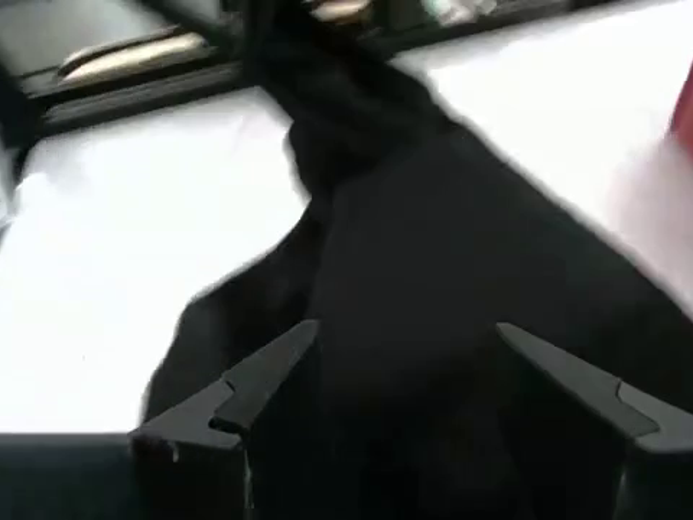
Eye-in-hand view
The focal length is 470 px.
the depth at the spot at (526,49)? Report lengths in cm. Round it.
The distance between the lens and the spot at (526,49) is 43 centimeters.
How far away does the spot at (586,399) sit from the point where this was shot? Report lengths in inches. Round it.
From where the picture was taken, the spot at (586,399) is about 3 inches away.
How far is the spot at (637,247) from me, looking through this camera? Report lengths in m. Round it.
The distance from the camera to the spot at (637,247) is 0.27 meters.
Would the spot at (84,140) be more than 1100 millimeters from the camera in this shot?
nope
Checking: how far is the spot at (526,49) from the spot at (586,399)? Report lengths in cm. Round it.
A string stretched from the spot at (526,49) to the spot at (586,399) would measure 45 centimeters.
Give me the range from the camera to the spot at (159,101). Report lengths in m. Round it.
The depth of the spot at (159,101) is 0.44 meters.
